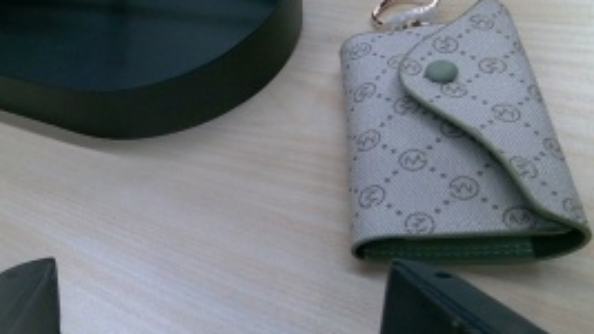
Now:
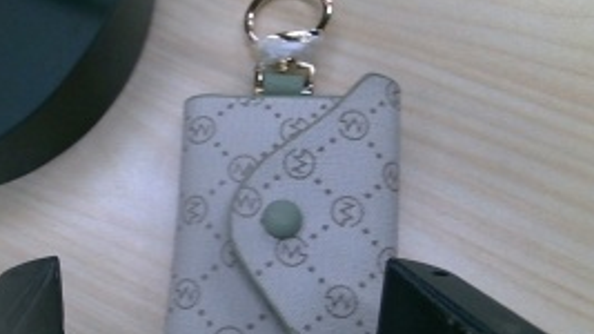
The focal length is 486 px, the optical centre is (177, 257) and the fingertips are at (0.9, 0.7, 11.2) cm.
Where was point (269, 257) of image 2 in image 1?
[437, 93]
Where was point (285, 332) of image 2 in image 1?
[465, 136]
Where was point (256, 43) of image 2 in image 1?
[385, 22]
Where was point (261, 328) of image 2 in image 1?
[439, 147]
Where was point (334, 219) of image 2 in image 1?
[483, 70]
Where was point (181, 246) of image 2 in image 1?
[357, 116]
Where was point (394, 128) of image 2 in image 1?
[512, 26]
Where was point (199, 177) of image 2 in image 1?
[364, 73]
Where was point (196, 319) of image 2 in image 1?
[381, 151]
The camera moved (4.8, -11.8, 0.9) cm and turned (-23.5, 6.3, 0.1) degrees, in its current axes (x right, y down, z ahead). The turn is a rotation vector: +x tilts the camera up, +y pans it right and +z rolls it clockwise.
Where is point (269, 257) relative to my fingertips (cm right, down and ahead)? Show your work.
In image 1: (437, 93)
Lens distortion: small
Without the rotation = (437, 93) rotated by (23.5, -6.3, -0.1) degrees = (429, -163)
Shift in y = -163 - 257 = -420 px
Pixels from centre = -163 - 257 = -420 px
Depth = (focal length * move down - pixels from centre * move ahead) / shift = (486 * (-11.8) - (-420) * 0.9) / (-420) = (-5734.8 - (-378)) / (-420) = -5356.8 / (-420) = 12.8 cm
Right of the camera = (x - centre x) * depth / focal length = (269 - 177) * 12.8 / 486 = 2.4 cm
Down from the camera = (y - centre y) * depth / focal length = (257 - 257) * 12.8 / 486 = 0.0 cm
Offset = (right, down, depth) - fingertips = (2.4, 0.0, 12.8) - (0.9, 0.7, 11.2) = (1.5, -0.7, 1.6) cm
Is that point where the fingertips would close? no
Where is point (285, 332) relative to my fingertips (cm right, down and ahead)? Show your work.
In image 1: (465, 136)
Lens distortion: small
Without the rotation = (465, 136) rotated by (23.5, -6.3, -0.1) degrees = (448, -99)
Shift in y = -99 - 332 = -431 px
Pixels from centre = -99 - 257 = -356 px
Depth = (focal length * move down - pixels from centre * move ahead) / shift = (486 * (-11.8) - (-356) * 0.9) / (-431) = (-5734.8 - (-320.4)) / (-431) = -5414.4 / (-431) = 12.6 cm
Right of the camera = (x - centre x) * depth / focal length = (285 - 177) * 12.6 / 486 = 2.8 cm
Down from the camera = (y - centre y) * depth / focal length = (332 - 257) * 12.6 / 486 = 1.9 cm
Offset = (right, down, depth) - fingertips = (2.8, 1.9, 12.6) - (0.9, 0.7, 11.2) = (1.9, 1.2, 1.4) cm
Is that point where the fingertips would close? maybe
